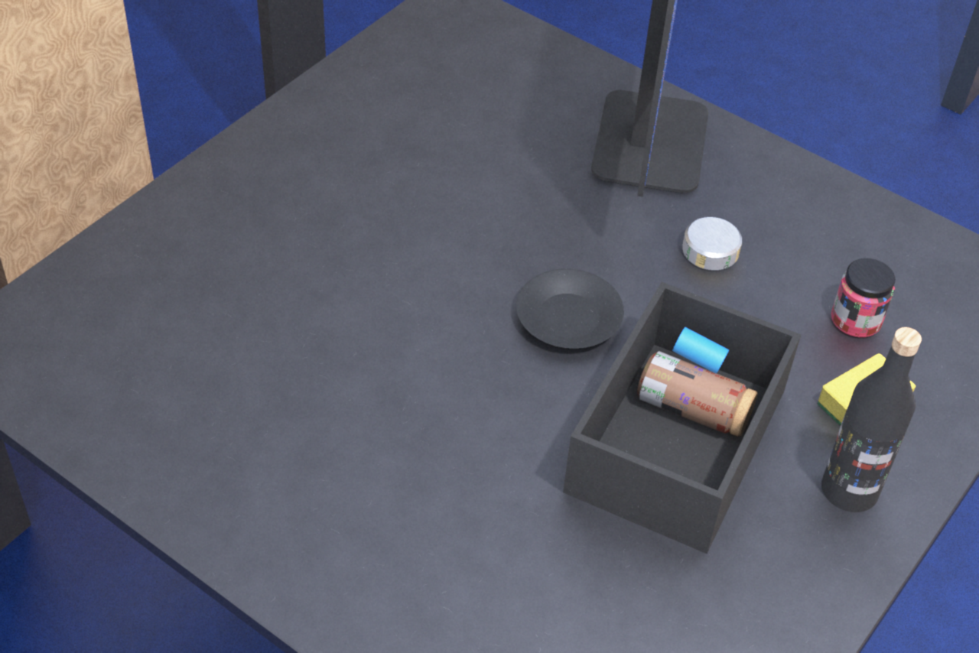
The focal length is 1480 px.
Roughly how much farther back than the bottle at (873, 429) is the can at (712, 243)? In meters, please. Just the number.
0.39
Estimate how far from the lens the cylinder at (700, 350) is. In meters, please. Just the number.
1.97
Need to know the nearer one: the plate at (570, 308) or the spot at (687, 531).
spot at (687, 531)
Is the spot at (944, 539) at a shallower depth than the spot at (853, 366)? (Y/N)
N.
